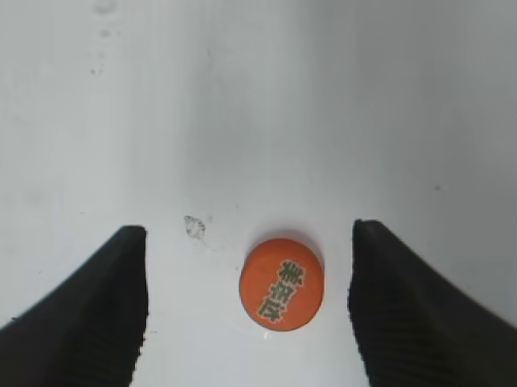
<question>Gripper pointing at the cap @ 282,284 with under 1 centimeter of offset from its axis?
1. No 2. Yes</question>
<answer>1.</answer>
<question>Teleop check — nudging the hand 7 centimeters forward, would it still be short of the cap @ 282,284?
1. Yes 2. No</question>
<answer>2.</answer>
